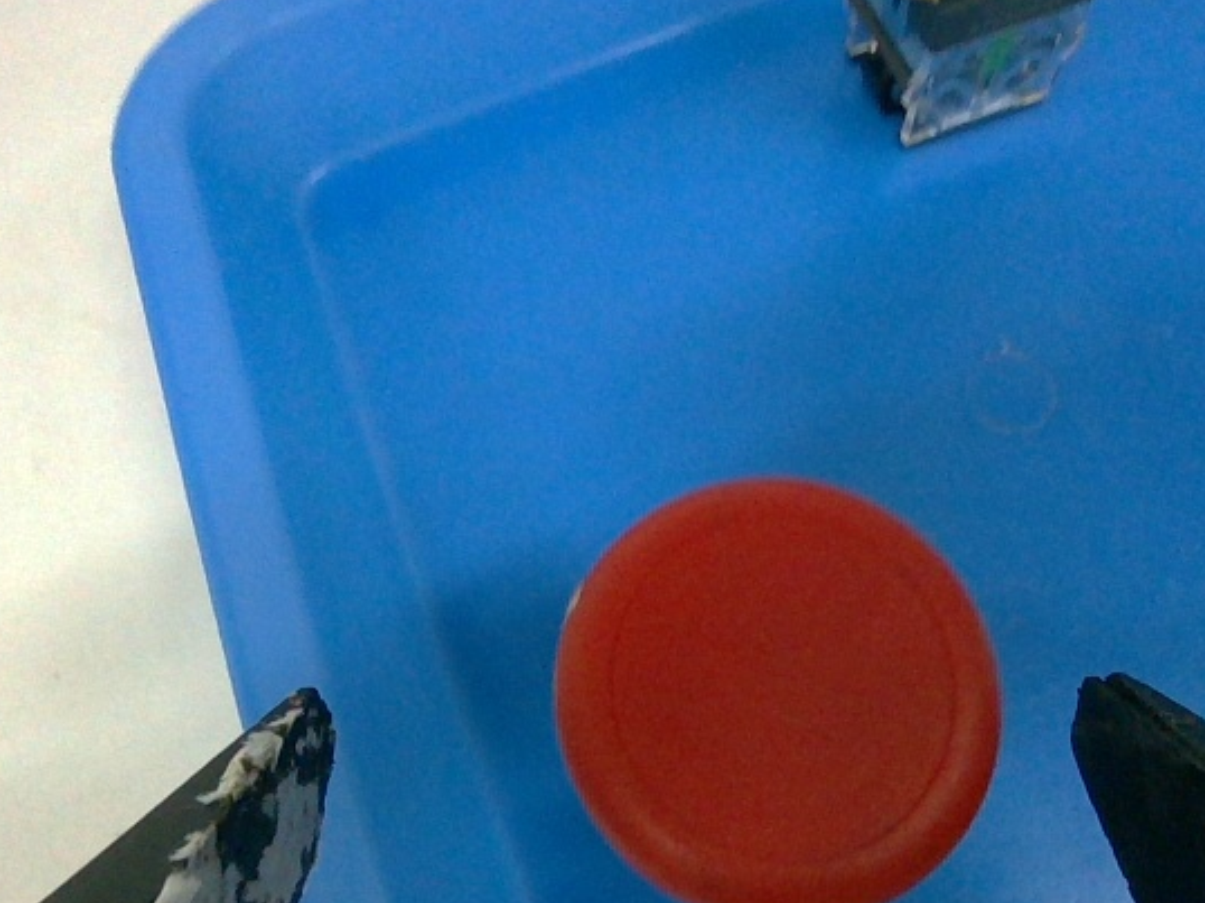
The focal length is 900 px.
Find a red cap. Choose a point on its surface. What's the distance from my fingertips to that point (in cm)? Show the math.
Where the fingertips would meet: at (713, 708), depth: about 10.0 cm
Red cap: at (776, 693), depth: about 7.8 cm
Ahead = object depth - fingertip depth = 7.8 - 10.0 = -2.2 cm
Right of the fingertips: about 0.4 cm
Down from the fingertips: about -0.6 cm
Distance = sqrt(ahead^2 + right^2 + down^2) = sqrt((-2.2)^2 + 0.4^2 + (-0.6)^2) = 2.3 cm
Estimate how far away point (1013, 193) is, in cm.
17.9
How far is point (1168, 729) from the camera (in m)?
0.091
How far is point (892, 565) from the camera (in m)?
0.082
